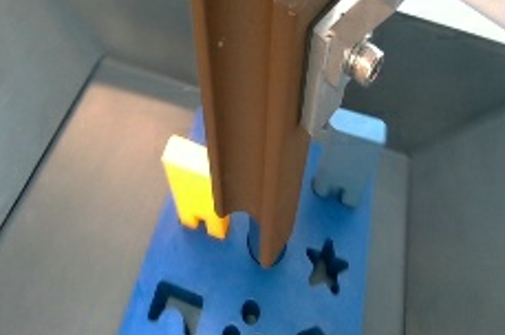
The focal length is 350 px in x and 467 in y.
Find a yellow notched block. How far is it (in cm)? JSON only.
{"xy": [184, 161], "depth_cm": 30.2}
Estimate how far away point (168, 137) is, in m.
0.494
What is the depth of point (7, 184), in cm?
44.0
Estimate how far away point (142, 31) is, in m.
0.514
